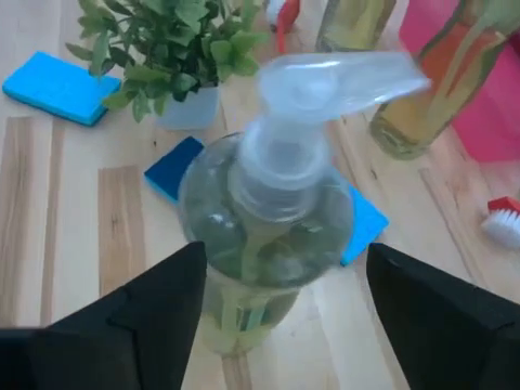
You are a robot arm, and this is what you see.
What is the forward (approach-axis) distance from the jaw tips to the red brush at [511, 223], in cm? Roughly 21.4 centimeters.
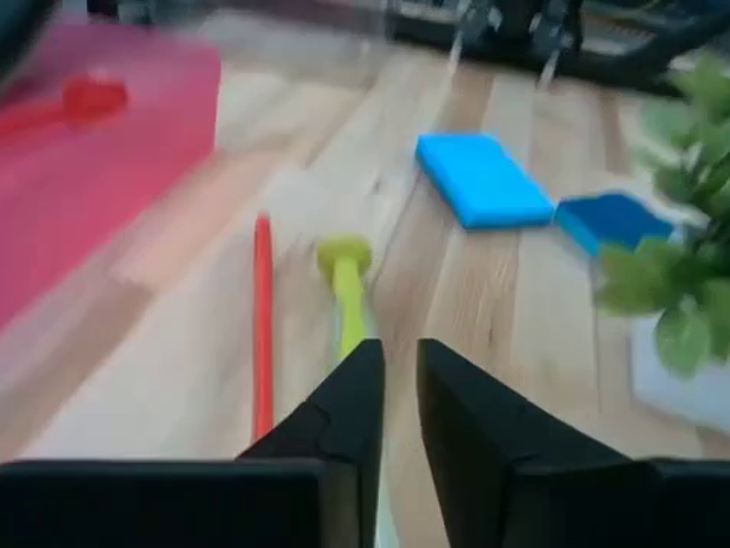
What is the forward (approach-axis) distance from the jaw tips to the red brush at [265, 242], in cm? Roughly 16.9 centimeters.
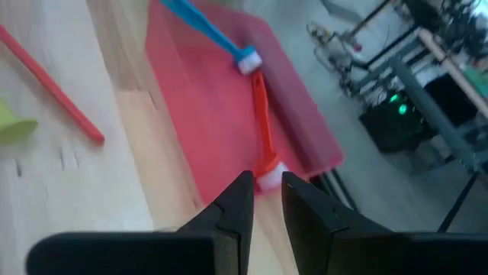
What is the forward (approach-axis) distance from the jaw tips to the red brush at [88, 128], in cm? Roughly 11.3 centimeters.
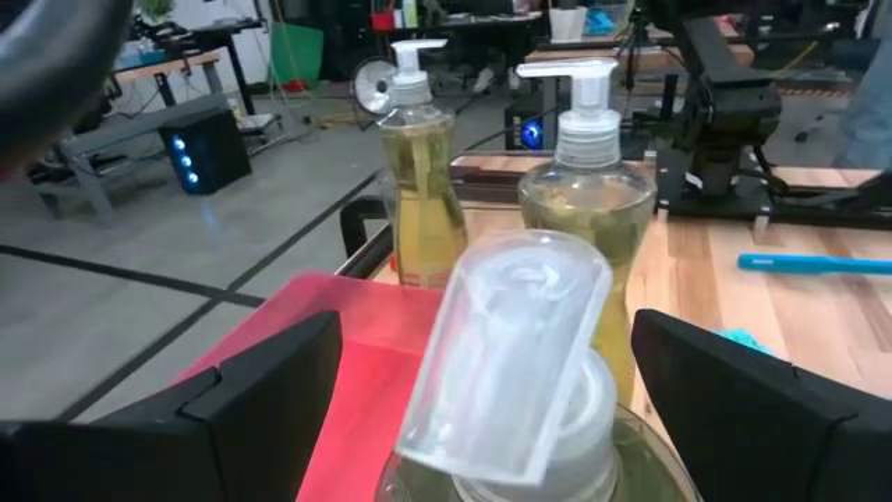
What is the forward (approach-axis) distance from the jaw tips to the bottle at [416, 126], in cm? Roughly 25.6 centimeters.
